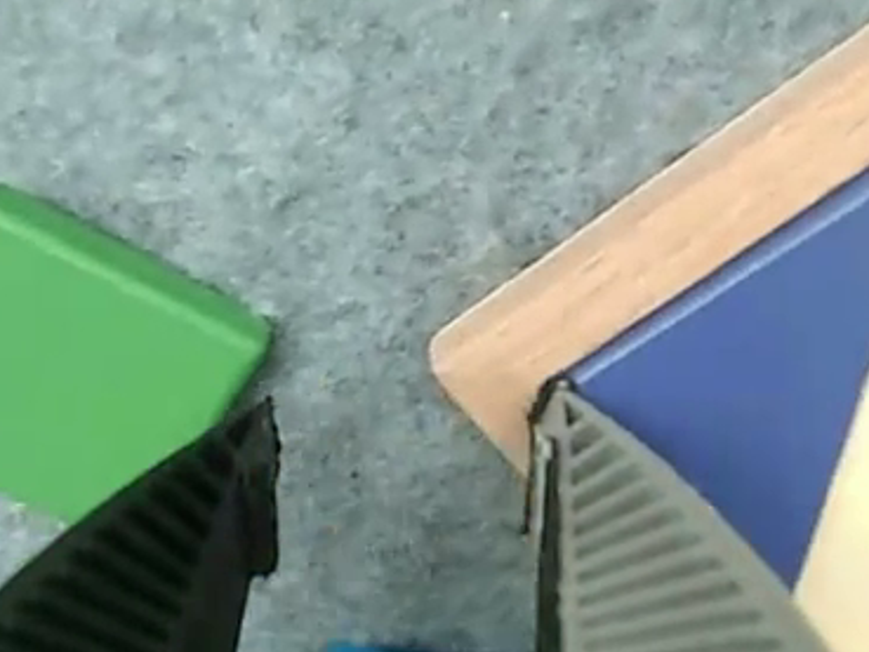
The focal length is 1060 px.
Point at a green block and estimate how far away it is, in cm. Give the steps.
Position in the image: (71, 361)
Endpoints: (10, 494), (136, 250)
Size in pixels = √((136 - 10)² + (494 - 250)²) = 275 px
True size ≈ 3.4 cm
Distance from the camera = focal length × true size / size in pixels = 1060 × 3.4 / 275 = 13.1 cm
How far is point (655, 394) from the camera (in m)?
0.123
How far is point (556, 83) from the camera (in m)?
0.118
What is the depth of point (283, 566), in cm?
14.5
